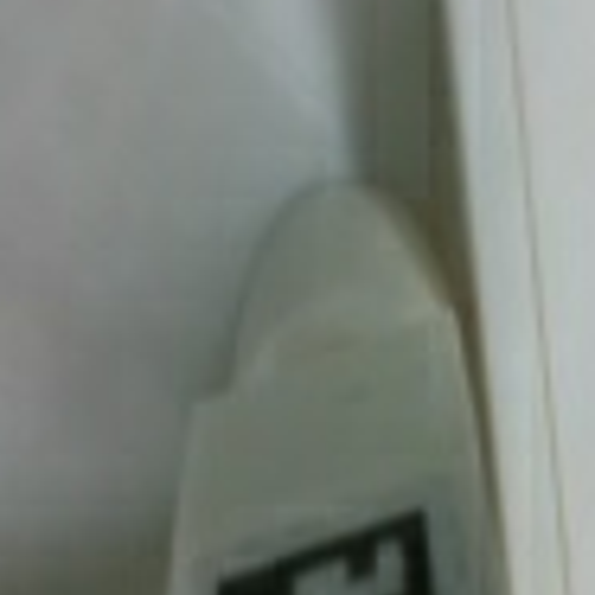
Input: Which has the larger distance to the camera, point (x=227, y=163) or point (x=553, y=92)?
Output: Point (x=227, y=163)
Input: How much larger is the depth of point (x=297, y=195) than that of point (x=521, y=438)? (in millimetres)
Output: Approximately 23 mm
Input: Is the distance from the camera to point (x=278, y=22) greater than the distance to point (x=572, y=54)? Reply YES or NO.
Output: YES
